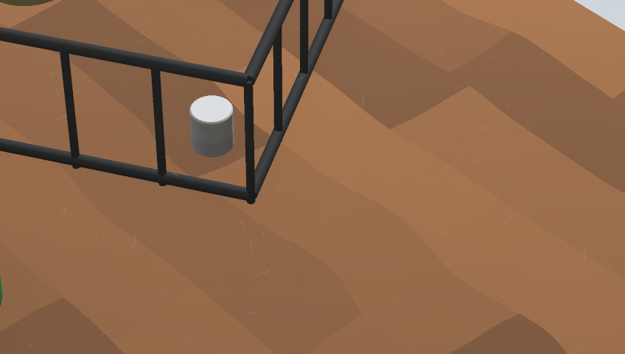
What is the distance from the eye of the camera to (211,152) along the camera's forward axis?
1051 mm

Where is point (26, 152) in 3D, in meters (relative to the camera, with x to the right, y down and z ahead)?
(-0.157, -0.014, 1.047)

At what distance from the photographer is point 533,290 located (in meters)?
0.982

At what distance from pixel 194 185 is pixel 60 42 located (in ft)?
0.353

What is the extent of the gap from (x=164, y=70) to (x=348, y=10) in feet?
0.666

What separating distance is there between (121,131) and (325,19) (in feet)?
0.479

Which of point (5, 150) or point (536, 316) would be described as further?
point (5, 150)

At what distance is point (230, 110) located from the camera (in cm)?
104.3

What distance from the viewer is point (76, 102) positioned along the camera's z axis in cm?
108.7

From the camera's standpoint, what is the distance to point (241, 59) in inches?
43.93

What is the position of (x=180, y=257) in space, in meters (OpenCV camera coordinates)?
(-0.069, 0.042, 0.998)

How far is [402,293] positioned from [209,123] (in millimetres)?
147

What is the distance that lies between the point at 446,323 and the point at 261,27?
0.256m

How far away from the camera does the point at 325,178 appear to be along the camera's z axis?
1042 millimetres

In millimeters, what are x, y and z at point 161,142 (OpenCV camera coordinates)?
(-80, -18, 1015)

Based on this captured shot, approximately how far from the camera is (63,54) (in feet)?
3.252

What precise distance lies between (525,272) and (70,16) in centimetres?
33.1

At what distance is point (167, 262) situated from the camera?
3.263 ft

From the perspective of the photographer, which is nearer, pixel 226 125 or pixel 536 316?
pixel 536 316

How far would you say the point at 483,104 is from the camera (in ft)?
3.569
